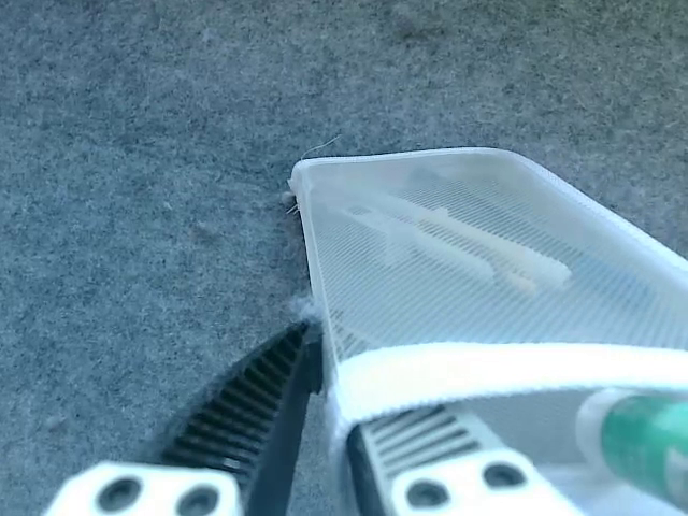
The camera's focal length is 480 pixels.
Input: i need the depth for the spot at x=573, y=33
Output: 12.4 inches.
Input: The spot at x=358, y=441 or the spot at x=53, y=172, which one's closer?
Output: The spot at x=358, y=441.
Input: How far away from the viewer does the spot at x=218, y=258 sit?
Output: 11.6 inches.
Input: Camera-to-spot at x=352, y=378 range?
Output: 3.9 inches.
